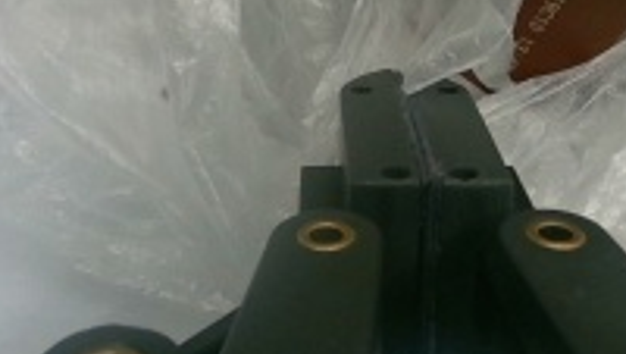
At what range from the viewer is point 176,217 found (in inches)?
4.12

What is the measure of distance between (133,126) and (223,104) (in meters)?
0.01

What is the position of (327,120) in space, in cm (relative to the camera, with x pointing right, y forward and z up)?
(0.2, 10.8, 0.9)

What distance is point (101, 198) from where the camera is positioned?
104mm

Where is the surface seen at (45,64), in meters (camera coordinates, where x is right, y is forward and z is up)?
(-0.041, 0.107, 0.017)

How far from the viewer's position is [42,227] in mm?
102

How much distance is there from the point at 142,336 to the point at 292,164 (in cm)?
4.9

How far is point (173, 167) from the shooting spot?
0.348 ft

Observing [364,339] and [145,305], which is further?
[145,305]

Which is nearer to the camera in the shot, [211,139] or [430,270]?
[430,270]

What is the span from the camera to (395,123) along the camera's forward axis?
9.1cm

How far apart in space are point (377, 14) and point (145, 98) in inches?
1.54

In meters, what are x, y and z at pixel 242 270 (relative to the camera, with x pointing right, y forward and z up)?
(-0.010, 0.104, -0.014)

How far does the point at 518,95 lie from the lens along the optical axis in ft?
0.36

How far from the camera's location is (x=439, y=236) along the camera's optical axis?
7.9 cm

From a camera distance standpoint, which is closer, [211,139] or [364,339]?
[364,339]

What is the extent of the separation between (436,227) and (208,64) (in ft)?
0.17

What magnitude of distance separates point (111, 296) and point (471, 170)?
55 millimetres

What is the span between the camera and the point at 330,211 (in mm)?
76

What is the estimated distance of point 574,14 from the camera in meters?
0.10
